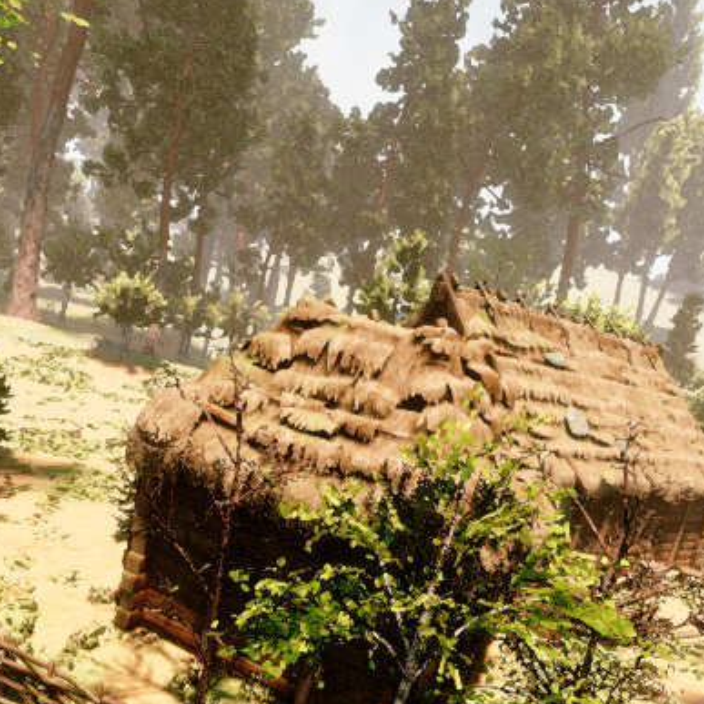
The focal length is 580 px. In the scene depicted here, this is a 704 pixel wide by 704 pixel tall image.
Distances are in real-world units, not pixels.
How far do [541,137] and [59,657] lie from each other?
56514 mm

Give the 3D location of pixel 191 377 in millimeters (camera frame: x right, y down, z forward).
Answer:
(-10124, 1819, 36652)

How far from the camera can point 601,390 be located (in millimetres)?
19223

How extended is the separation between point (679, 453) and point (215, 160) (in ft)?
121

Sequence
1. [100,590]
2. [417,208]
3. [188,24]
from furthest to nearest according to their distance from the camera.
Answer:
1. [417,208]
2. [188,24]
3. [100,590]

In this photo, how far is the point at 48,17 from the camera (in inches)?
2166

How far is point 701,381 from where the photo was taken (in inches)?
2286

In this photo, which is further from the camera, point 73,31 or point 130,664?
point 73,31

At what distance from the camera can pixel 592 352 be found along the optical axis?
2065 cm

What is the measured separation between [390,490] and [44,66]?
200 feet

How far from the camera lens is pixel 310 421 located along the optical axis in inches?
361

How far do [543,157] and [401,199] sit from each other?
13.3 m

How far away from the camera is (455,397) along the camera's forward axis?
9.06 m

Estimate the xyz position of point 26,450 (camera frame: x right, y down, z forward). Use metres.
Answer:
(-10.88, 3.36, 18.92)

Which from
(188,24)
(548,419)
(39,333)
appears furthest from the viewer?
(188,24)

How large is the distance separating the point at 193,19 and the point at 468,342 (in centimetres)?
4172

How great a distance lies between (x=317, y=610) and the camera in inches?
200

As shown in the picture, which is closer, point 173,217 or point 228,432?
point 228,432

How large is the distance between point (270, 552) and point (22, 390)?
73.5 ft

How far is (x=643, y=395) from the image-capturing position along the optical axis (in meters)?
20.8

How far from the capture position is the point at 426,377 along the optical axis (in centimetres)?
931

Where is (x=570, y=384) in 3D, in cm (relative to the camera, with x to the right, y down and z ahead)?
(670, 113, 1807)

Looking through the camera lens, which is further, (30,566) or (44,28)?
(44,28)
